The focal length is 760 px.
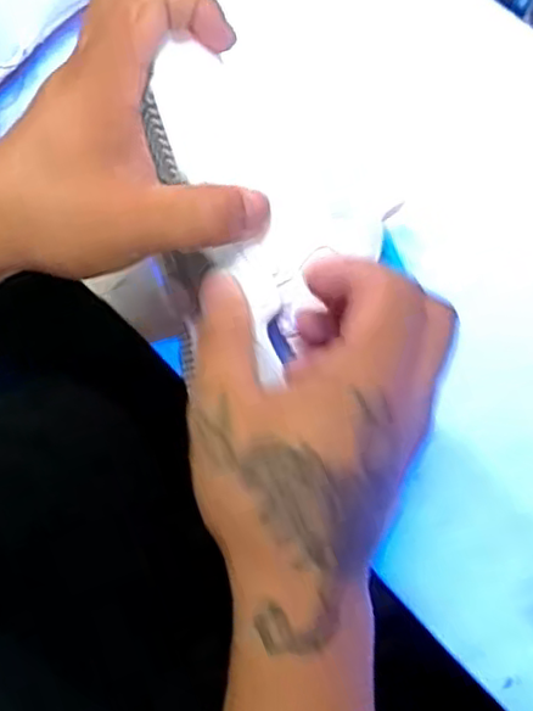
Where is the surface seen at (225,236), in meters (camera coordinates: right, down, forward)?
(-0.018, -0.050, 0.336)

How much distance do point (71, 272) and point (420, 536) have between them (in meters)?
0.21

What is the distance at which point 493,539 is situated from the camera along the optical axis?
0.37 metres

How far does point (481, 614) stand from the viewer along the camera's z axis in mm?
359

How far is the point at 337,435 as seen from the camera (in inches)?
10.61

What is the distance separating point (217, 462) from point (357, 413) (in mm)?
54

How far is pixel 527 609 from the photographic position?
1.172 feet

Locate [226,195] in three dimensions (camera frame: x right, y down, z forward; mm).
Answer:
(-17, -67, 331)

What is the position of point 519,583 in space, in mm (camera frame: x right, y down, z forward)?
(121, 110, 361)

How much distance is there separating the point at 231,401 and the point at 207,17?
169mm

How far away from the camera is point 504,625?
0.36 m

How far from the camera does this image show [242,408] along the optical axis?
0.28 m

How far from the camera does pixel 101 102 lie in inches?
12.42

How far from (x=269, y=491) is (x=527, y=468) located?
0.568ft

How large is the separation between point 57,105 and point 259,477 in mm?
173

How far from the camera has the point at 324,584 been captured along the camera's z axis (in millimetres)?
267

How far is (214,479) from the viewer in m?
0.28
